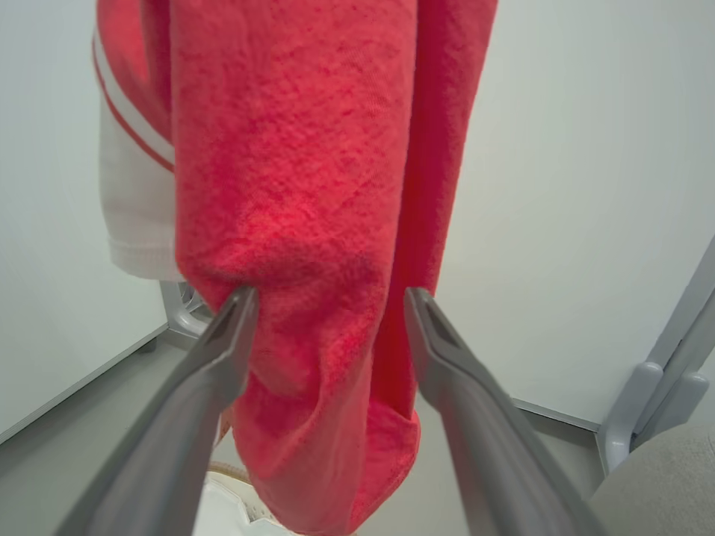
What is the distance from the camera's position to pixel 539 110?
560mm

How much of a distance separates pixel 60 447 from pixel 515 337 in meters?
0.852

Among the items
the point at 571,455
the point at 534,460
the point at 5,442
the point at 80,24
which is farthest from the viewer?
the point at 571,455

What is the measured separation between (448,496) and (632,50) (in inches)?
28.13

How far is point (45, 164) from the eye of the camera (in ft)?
1.622

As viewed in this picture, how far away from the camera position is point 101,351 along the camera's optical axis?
674 mm

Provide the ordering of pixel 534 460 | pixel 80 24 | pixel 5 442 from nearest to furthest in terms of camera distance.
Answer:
pixel 534 460, pixel 80 24, pixel 5 442

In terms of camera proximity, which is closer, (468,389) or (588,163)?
(468,389)

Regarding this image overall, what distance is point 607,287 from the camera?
0.624 m

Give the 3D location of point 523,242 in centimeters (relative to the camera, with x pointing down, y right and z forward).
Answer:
(-4.1, 27.3, 63.8)

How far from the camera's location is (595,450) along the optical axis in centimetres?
74.7

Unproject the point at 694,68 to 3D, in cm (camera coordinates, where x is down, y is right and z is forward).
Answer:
(-25.6, 43.0, 48.9)

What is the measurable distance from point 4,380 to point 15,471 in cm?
17.1

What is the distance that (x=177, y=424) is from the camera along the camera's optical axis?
2.54 inches

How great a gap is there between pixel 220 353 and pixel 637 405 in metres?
0.802

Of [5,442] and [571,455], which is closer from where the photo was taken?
[5,442]

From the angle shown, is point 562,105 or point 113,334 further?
point 113,334

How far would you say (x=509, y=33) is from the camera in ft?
1.736

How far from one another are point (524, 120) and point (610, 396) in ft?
1.660

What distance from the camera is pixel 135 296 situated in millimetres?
726

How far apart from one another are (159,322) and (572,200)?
849mm

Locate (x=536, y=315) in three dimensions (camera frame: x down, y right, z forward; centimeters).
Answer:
(8.3, 31.2, 67.6)

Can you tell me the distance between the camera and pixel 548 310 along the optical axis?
0.668 metres
